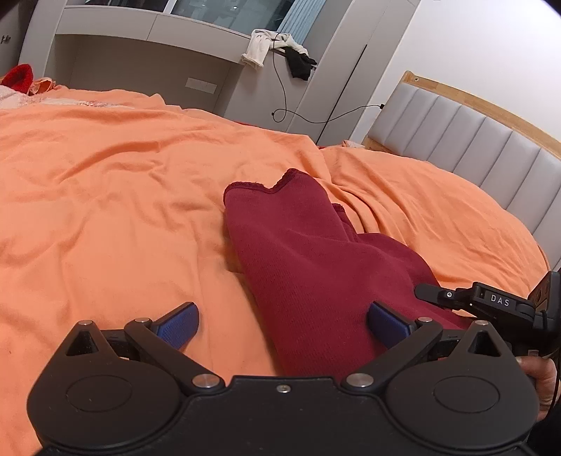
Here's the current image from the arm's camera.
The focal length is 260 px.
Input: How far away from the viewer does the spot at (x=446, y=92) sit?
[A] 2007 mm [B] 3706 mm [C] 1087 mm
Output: [C] 1087 mm
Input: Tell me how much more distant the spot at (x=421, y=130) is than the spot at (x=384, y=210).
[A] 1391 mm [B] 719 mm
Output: [B] 719 mm
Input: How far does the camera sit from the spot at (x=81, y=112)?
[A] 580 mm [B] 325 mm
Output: [B] 325 mm
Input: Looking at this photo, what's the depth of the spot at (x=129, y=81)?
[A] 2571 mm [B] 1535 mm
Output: [B] 1535 mm
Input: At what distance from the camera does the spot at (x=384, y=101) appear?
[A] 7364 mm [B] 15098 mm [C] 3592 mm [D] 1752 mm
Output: [D] 1752 mm
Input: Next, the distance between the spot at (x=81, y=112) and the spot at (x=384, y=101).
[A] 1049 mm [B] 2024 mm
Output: [B] 2024 mm
